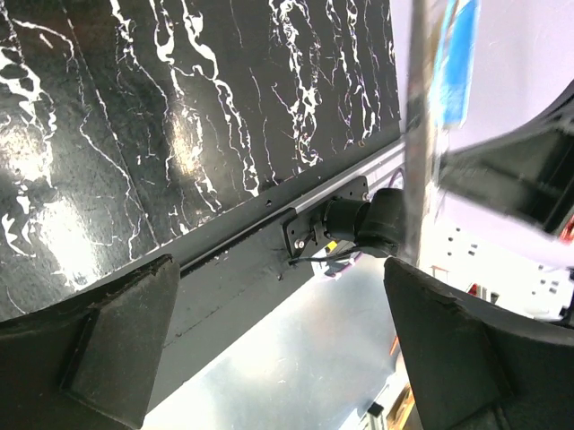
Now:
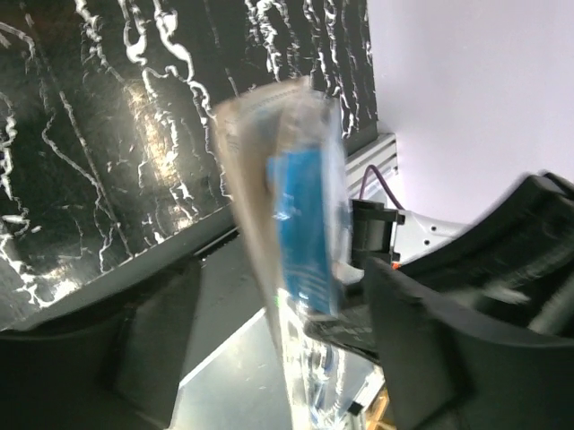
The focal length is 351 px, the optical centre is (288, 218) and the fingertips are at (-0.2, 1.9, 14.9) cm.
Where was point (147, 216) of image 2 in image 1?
[173, 208]
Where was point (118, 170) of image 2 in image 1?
[147, 163]
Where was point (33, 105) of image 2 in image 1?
[72, 101]
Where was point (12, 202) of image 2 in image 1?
[52, 190]
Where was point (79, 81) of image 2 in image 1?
[113, 79]
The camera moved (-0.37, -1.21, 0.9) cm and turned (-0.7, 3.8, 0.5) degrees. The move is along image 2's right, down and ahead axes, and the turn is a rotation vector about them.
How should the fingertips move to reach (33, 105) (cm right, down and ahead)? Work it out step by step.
Match in image 1: (72, 101)
Lens distortion: small
Corrected for the turn = (72, 101) rotated by (0.7, -3.8, -0.5) degrees = (36, 93)
Shift in y = 93 − 105 = -12 px
Pixels from centre = 93 − 218 = -125 px
Depth = (focal length × move down − pixels from centre × move ahead) ÷ shift = (351 × (-1.21) − (-125) × 0.9) ÷ (-12) = (-424.71 − (-112.5)) ÷ (-12) = -312.21 ÷ (-12) = 26.0 cm
Right of the camera ≈ -19.1 cm
Down from the camera ≈ -8.5 cm
From the fingertips = (right, down, depth) − fingertips = (-19.1, -8.5, 26.0) − (-0.2, 1.9, 14.9) = (-18.9, -10.4, 11.1) cm
Between the fingers? no
